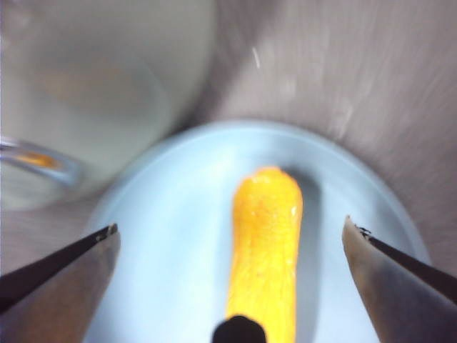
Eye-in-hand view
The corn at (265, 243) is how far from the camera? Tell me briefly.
About 16.4 cm.
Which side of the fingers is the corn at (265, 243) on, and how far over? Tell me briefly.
That's 1.6 cm right.
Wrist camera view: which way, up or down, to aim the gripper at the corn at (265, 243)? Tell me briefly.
Direction: down.
